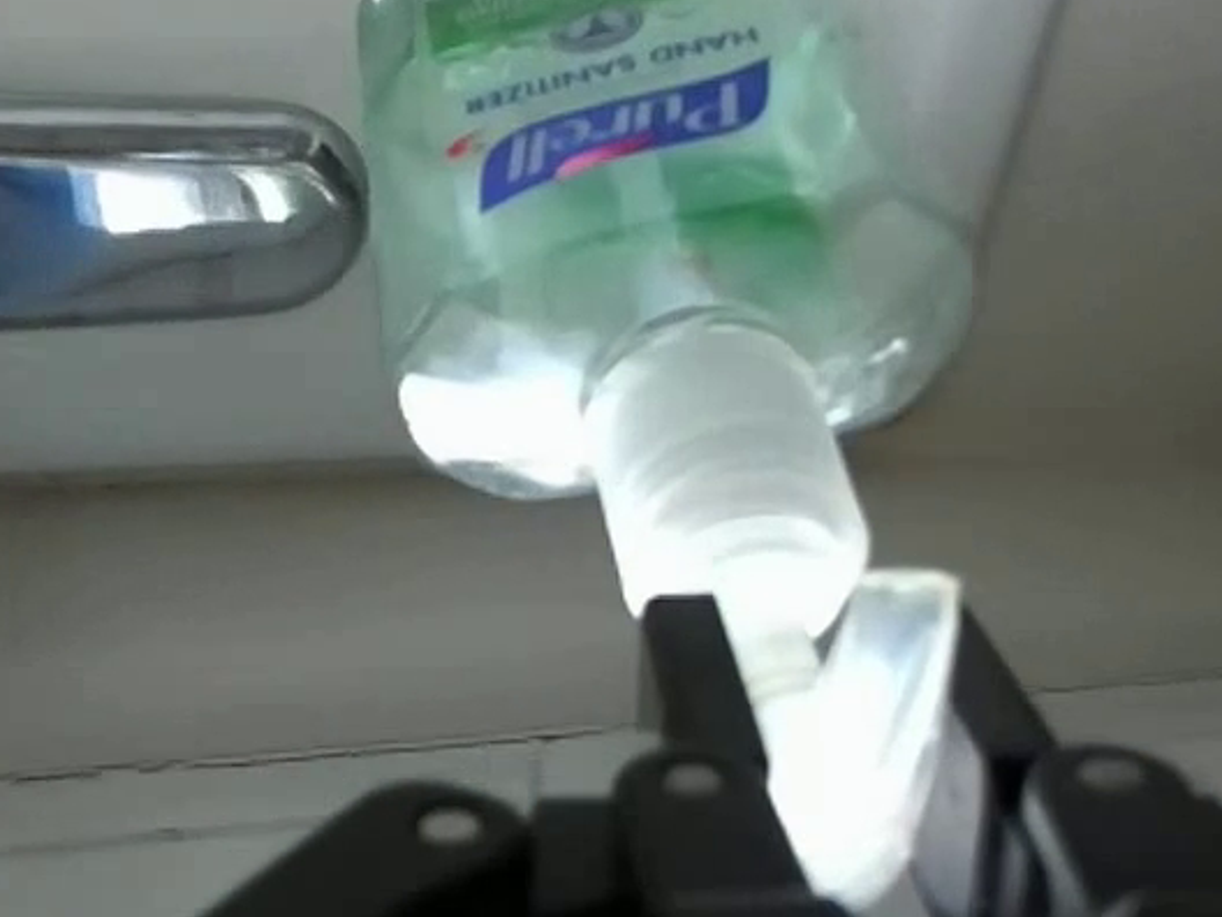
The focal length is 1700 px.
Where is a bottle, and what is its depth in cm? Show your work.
Pixel: (670, 253)
Opposite edges: (402, 411), (901, 151)
Size in the image = √((901 − 402)² + (411 − 151)²) = 563 px
Real size ≈ 6.8 cm
Distance from the camera = focal length × real size ÷ size in the image = 1700 × 6.8 ÷ 563 = 20.5 cm
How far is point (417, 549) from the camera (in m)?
0.47
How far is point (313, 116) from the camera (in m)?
0.42
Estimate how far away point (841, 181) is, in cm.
19.8
